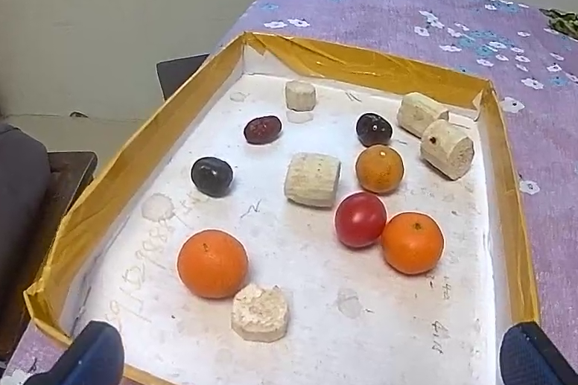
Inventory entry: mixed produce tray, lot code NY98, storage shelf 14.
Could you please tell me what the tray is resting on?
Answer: The tray is resting on a purple cloth with a floral pattern.
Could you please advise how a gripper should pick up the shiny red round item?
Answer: Grip it gently around its sides with light, even pressure so that it isn't squashed or sent rolling.
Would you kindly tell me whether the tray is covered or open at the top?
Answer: The tray is open at the top.
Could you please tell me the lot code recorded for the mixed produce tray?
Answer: Lot code NY98
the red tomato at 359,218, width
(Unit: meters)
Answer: 0.029 meters
